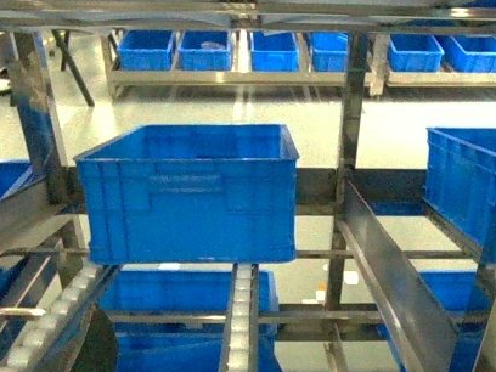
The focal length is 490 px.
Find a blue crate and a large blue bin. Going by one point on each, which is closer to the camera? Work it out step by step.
Blue crate: pixel (176, 193), depth ≈ 70.3 cm
Large blue bin: pixel (157, 286), depth ≈ 127.9 cm
Depths: 70.3 < 127.9
Answer: blue crate
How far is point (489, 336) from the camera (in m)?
0.373
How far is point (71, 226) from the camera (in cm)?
112.1
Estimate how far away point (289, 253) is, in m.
0.748
